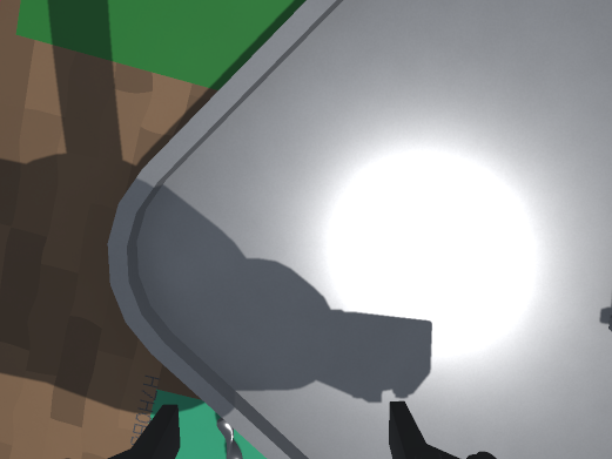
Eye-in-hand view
Q1. What's the depth of point (x=248, y=375) in this frame (cm)? Round it. Write numbers in words.
A1. eighteen centimetres

Q2. What's the depth of the tray located at (x=444, y=224) in this frame (cm)? Round it. Write numbers in words.
A2. sixteen centimetres

Q3. What's the depth of point (x=192, y=359) in this frame (cm)? Round it. Write numbers in words.
A3. seventeen centimetres

Q4. What's the depth of point (x=473, y=169) in this frame (cm)? Round it. Write numbers in words.
A4. sixteen centimetres

Q5. What's the depth of point (x=502, y=377) in this frame (cm)? Round it. Write numbers in words.
A5. seventeen centimetres

Q6. What's the depth of point (x=495, y=240) in this frame (cm)? Round it. Write numbers in words.
A6. sixteen centimetres

Q7. What is the depth value of point (x=331, y=284) (cm)? Round it. Write numbers in words.
A7. seventeen centimetres

Q8. Estimate the camera's range to point (x=463, y=179). [cm] Round it. Write numbers in words.
A8. sixteen centimetres

